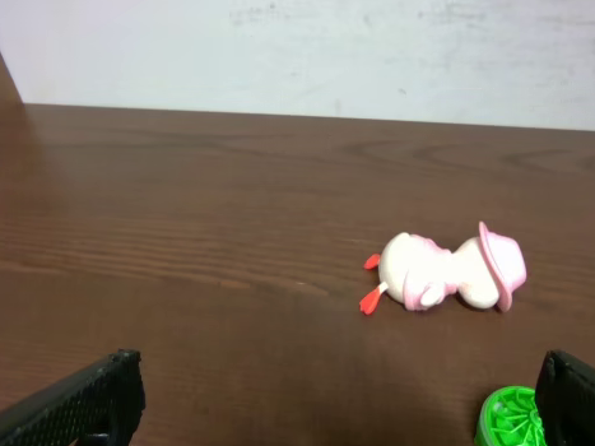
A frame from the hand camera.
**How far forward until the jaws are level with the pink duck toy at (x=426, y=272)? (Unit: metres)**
Around 0.183 metres to go.

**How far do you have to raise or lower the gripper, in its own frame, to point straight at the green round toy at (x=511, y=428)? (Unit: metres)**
Move the gripper 0.121 metres down.

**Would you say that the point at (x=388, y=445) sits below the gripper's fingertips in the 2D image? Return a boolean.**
True.

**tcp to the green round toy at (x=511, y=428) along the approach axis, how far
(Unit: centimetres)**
7.8 centimetres along the approach axis.

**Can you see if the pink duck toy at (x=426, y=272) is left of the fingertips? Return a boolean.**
false

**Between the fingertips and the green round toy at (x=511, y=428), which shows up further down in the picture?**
In the picture, the green round toy at (x=511, y=428) appears further down.

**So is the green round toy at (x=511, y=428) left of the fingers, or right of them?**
Right, judging by the image.

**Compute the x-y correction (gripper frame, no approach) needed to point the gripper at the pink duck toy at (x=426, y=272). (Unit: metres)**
It's 0.066 metres right and 0.089 metres down in the gripper's frame.

